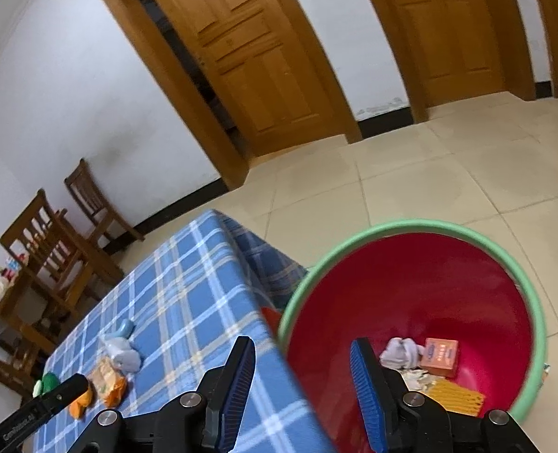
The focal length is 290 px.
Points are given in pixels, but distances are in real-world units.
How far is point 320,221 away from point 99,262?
4.539 feet

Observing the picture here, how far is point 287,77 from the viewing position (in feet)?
5.88

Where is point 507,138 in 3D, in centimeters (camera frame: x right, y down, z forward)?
(114.8, -51.6, 110.3)

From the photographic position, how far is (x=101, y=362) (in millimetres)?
310

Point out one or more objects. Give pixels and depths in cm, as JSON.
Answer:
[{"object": "yellow packet", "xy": [457, 398], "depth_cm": 27.4}, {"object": "orange box", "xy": [440, 356], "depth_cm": 32.7}]

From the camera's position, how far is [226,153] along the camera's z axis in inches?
79.96

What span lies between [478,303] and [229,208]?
173.3cm

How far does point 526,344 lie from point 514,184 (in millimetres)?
1094

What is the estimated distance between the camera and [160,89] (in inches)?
64.61

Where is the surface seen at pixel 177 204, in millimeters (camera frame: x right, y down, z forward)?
(-812, -195, 2228)

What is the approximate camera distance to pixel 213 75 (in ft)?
6.39

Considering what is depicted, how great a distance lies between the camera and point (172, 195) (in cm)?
219.3

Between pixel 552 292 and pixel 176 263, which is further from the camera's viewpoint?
pixel 552 292

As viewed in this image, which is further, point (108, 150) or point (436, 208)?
point (108, 150)

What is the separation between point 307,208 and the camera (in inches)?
56.30

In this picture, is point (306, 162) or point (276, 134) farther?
point (276, 134)

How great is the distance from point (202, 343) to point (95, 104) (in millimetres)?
2193

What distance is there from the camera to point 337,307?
319 millimetres
